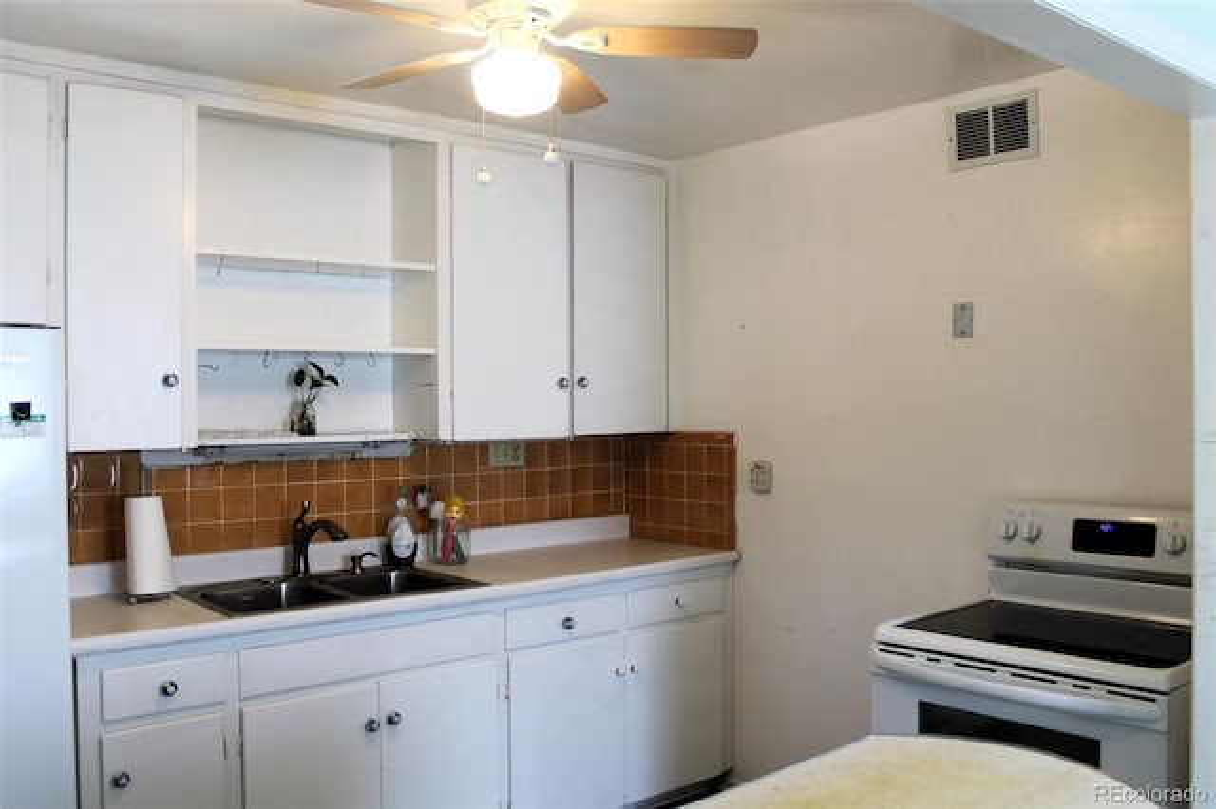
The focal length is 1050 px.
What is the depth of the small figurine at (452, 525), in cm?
345.3
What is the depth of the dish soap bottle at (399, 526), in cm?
333.8
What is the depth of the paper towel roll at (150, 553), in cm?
275.6
